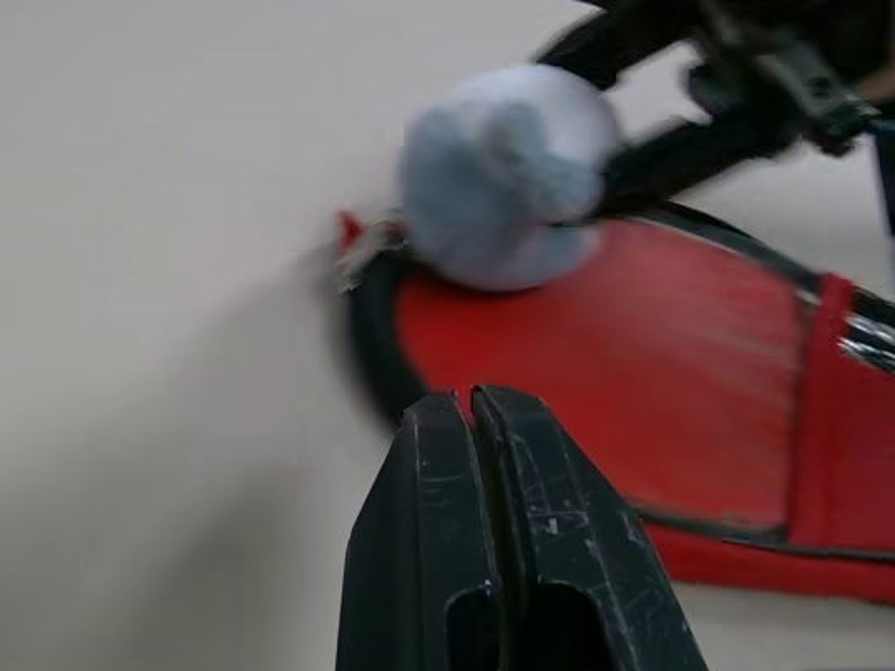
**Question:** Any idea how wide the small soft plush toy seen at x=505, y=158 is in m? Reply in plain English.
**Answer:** Around 0.06m across.

